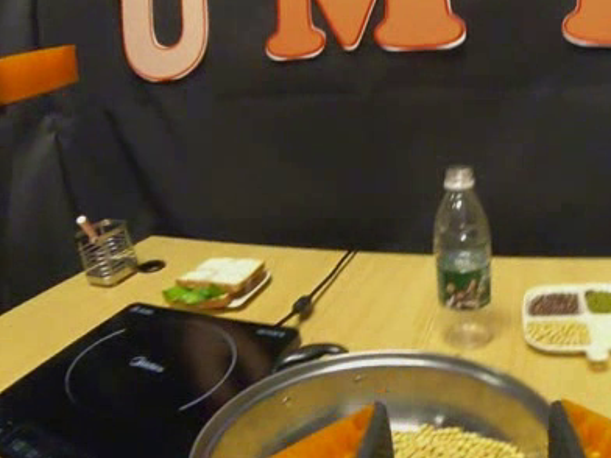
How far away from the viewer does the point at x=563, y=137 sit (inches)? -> 27.0 inches.
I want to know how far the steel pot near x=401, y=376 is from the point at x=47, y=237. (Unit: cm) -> 91.3 centimetres.
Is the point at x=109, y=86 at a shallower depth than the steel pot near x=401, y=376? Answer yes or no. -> No.
